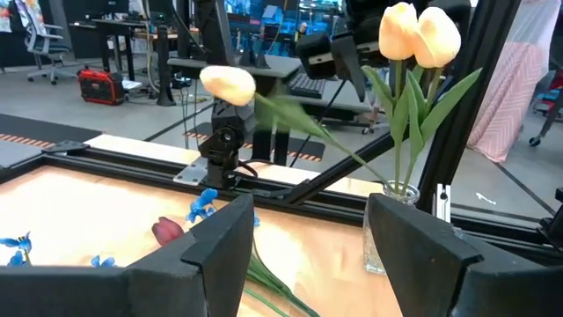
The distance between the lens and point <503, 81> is 313 centimetres.
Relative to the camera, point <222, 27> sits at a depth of 43 centimetres.
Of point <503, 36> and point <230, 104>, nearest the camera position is point <503, 36>.
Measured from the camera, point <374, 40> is 33 centimetres away.
